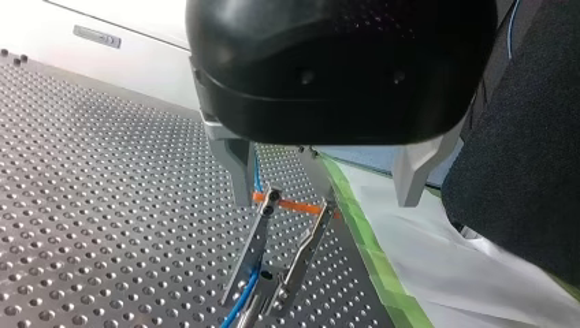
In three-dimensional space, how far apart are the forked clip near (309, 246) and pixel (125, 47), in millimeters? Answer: Around 1138 mm.
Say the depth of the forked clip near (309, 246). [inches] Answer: Around 7.3 in.
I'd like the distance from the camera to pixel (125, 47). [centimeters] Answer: Around 114.6 cm.
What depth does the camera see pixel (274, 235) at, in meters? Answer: Around 0.475 m.
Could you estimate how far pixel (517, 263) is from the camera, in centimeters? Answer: Around 74.8 cm.
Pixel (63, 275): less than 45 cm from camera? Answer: Yes.
